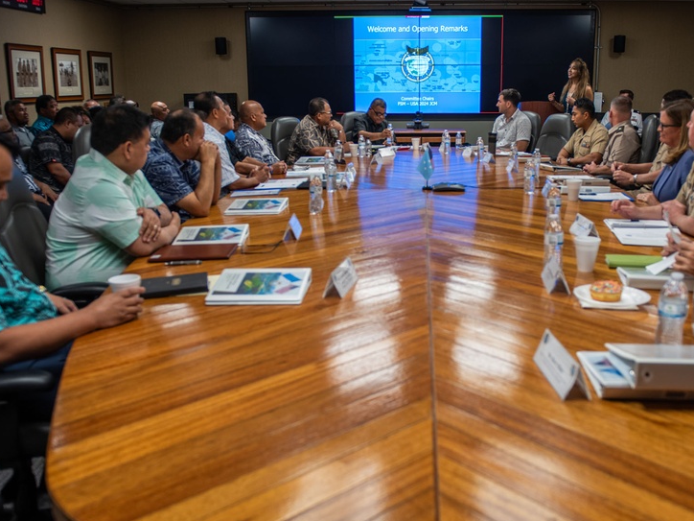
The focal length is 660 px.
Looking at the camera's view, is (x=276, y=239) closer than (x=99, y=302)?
No

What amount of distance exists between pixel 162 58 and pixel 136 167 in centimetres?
896

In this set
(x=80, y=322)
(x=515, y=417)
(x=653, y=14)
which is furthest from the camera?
(x=653, y=14)

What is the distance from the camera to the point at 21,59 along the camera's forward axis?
8.08 meters

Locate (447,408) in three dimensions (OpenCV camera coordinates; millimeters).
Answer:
(199, 292, 1314)

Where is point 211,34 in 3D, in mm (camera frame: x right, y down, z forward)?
(-2176, -3648, 10773)

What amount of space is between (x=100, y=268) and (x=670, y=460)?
2.14m

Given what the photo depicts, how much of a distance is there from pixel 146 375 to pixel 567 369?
92 cm

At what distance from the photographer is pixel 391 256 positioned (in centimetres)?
247

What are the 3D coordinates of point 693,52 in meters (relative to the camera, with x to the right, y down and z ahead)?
(5.63, -3.38, 10.37)

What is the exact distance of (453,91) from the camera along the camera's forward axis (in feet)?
34.6

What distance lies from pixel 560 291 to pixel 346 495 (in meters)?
1.17

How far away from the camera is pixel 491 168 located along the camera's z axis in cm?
526

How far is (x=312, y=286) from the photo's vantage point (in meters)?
2.13

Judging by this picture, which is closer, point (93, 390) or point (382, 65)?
point (93, 390)

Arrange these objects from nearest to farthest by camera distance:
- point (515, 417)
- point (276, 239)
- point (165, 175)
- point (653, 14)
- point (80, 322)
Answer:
point (515, 417)
point (80, 322)
point (276, 239)
point (165, 175)
point (653, 14)

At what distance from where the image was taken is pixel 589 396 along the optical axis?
1.33 metres

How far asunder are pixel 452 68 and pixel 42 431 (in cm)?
970

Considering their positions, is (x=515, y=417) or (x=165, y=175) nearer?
(x=515, y=417)

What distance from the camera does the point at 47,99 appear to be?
7.20 m

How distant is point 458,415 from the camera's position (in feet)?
4.20

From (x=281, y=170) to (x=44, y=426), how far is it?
342cm

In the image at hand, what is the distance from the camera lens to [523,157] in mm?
5837
